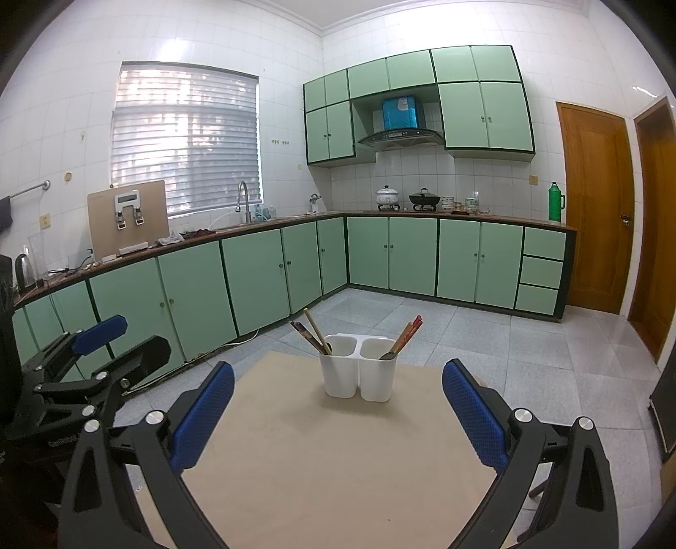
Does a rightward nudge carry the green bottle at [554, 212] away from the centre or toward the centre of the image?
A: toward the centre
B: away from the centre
B
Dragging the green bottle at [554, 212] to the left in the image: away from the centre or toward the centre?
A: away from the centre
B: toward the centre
B
